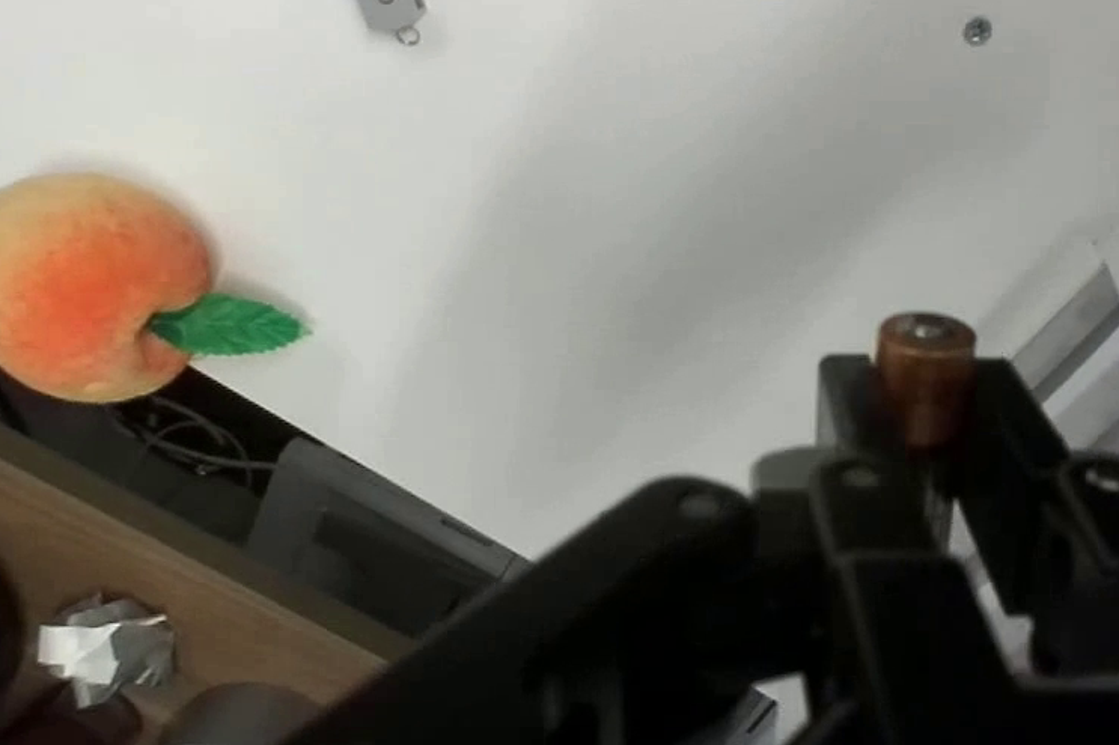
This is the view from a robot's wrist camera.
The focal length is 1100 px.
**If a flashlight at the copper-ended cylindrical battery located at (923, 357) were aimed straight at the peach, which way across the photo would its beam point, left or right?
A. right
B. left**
B

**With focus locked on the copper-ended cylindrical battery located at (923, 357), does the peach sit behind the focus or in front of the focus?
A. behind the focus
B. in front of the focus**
A

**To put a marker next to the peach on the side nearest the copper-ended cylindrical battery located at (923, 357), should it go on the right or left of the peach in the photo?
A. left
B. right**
B

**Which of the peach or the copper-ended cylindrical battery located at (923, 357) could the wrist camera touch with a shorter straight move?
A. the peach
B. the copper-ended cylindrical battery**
B

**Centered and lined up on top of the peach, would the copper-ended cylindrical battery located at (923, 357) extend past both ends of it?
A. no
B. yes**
A

